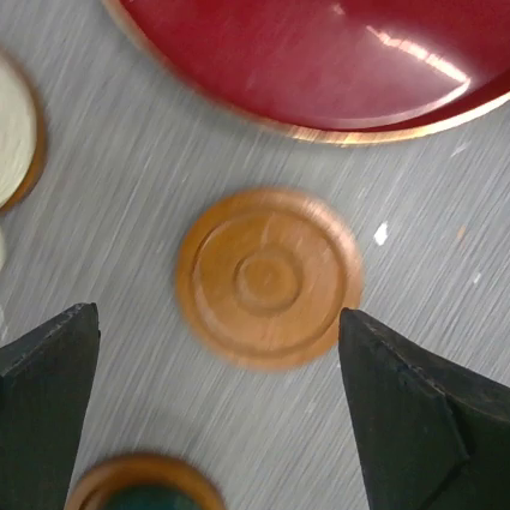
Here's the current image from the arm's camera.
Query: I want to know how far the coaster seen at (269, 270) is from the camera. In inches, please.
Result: 12.0
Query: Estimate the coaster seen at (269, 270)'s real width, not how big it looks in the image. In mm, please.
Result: 108
